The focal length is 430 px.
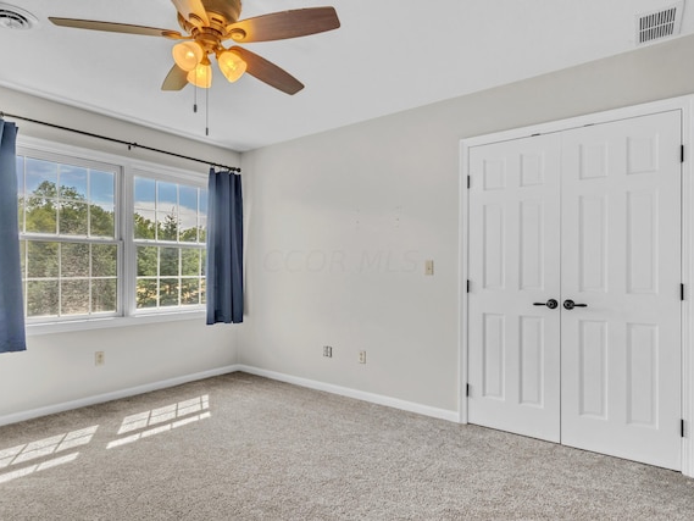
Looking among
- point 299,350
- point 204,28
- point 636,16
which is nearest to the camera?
point 204,28

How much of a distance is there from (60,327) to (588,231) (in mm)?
4085

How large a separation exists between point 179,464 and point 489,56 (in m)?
3.26

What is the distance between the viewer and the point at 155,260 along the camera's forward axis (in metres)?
4.29

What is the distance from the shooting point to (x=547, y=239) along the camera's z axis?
9.92 ft

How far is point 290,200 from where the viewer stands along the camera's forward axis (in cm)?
458

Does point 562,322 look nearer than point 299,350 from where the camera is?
Yes

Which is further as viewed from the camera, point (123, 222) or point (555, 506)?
point (123, 222)

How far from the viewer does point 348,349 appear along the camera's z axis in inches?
160

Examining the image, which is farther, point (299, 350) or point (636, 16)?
point (299, 350)

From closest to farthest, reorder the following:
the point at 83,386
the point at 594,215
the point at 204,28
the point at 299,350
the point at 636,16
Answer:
the point at 204,28 < the point at 636,16 < the point at 594,215 < the point at 83,386 < the point at 299,350

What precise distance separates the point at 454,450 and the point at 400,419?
65cm

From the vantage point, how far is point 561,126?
2970 millimetres

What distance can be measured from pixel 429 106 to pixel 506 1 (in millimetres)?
1365

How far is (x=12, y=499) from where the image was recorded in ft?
7.19

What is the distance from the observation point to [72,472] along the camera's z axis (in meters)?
2.48

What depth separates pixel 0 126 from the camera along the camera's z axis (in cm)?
307

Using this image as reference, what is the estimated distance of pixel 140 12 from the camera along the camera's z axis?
2.30 metres

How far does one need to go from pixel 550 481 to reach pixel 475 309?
1253 millimetres

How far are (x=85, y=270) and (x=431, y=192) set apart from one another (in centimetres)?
310

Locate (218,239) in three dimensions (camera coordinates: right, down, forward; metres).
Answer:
(-1.40, -0.23, 4.64)

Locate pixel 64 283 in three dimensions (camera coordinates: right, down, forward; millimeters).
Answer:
(-2423, 199, 3608)

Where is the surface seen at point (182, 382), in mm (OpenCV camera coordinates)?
(-1715, 1270, 4406)
